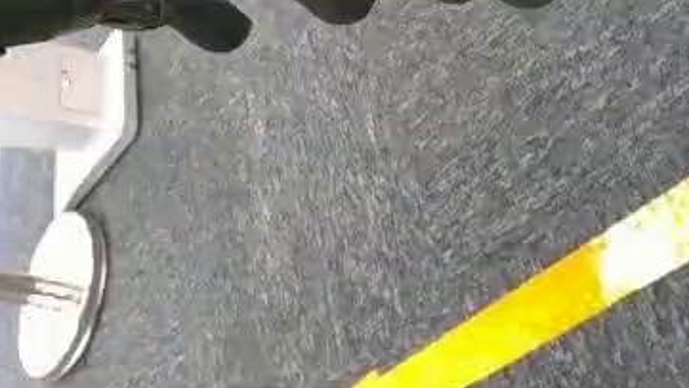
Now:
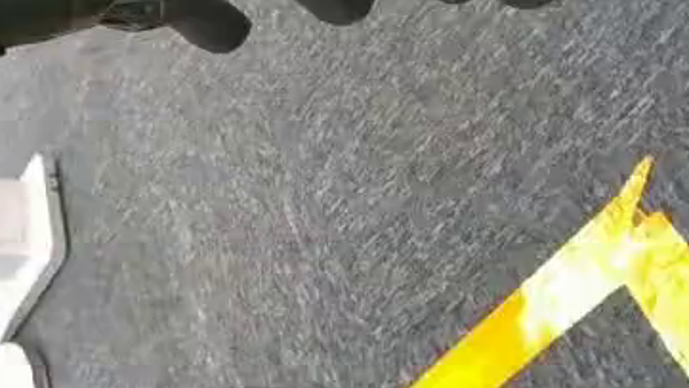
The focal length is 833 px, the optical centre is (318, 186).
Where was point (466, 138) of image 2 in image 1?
[571, 67]
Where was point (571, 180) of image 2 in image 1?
[681, 127]
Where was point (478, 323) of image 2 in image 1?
[554, 262]
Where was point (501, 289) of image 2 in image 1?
[585, 230]
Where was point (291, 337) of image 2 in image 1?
[355, 247]
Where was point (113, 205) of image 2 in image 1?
[189, 89]
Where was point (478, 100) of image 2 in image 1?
[590, 28]
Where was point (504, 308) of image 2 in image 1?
[585, 250]
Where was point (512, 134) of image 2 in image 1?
[623, 69]
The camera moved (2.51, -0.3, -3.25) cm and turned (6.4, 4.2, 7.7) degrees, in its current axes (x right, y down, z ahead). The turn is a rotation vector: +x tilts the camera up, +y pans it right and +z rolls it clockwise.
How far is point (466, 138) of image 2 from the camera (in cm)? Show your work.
Same point in image 1: (571, 67)
Lens distortion: small
Corrected for the turn = (571, 67) rotated by (-6.4, -4.2, -7.7) degrees = (492, 134)
Disparity in x = 492 - 466 = 26 px
Pixels from centre = 492 - 318 = 174 px
Depth = (focal length * move right - pixels from centre * move ahead) / disparity = (833 * 2.51 - 174 * (-3.25)) / 26 = (2090.83 - (-565.5)) / 26 = 2656.33 / 26 = 102.2 cm
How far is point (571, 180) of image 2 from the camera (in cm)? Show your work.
Same point in image 1: (681, 127)
Lens distortion: small
Corrected for the turn = (681, 127) rotated by (-6.4, -4.2, -7.7) degrees = (605, 178)
Disparity in x = 605 - 571 = 34 px
Pixels from centre = 605 - 318 = 287 px
Depth = (focal length * move right - pixels from centre * move ahead) / disparity = (833 * 2.51 - 287 * (-3.25)) / 34 = (2090.83 - (-932.75)) / 34 = 3023.58 / 34 = 88.9 cm
